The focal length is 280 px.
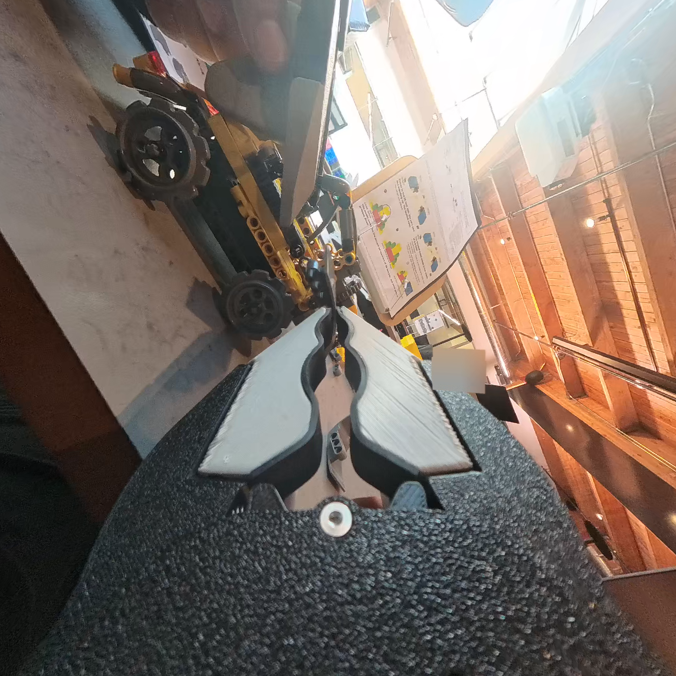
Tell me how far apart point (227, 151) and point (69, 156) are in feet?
0.21

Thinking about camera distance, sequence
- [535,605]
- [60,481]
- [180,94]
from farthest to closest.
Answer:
[60,481] > [180,94] > [535,605]

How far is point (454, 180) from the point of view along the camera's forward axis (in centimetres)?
70.4

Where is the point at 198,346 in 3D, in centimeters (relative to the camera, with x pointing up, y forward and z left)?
(-0.4, 12.9, 6.4)

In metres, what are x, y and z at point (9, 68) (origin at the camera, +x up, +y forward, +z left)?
(0.090, 0.095, 0.110)

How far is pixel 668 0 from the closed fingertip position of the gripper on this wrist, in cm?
344.8

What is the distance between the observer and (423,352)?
303.9cm

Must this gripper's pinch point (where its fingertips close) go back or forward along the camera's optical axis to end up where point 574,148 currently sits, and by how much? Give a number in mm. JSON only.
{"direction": "forward", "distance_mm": 2379}

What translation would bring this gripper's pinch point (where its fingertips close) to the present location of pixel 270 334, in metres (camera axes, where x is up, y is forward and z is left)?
(-0.012, 0.003, 0.036)

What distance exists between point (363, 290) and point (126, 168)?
67.3 centimetres

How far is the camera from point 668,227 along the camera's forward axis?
2749mm

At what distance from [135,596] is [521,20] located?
23.767ft

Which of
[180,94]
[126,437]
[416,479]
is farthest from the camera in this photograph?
[180,94]

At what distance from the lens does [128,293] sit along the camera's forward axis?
105mm

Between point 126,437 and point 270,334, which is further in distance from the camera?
point 270,334

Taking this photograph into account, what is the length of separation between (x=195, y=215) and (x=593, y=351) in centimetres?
547.8

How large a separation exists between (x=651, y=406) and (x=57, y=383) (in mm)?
6089

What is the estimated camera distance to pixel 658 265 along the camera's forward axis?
2.84 m

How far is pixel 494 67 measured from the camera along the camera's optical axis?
16.311ft

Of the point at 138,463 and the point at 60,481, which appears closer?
the point at 138,463

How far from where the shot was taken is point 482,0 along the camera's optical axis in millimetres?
156

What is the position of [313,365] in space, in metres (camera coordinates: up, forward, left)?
(-0.010, 0.100, 0.008)

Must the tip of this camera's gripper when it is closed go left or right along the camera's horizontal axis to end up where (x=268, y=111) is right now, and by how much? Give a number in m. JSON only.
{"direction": "left", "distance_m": 0.033}

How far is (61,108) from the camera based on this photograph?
4.28 inches

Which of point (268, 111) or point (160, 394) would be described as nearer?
point (160, 394)

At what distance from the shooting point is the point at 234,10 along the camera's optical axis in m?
0.12

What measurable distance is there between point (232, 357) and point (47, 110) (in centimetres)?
11.5
